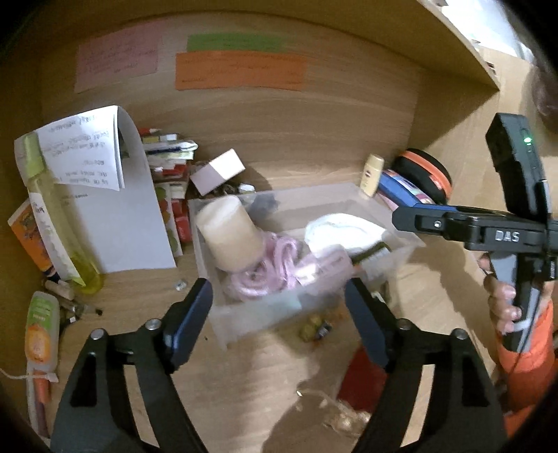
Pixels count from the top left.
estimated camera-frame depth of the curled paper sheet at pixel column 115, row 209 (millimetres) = 192
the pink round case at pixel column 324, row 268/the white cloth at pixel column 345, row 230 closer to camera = pink round case
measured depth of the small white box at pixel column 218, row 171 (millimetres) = 277
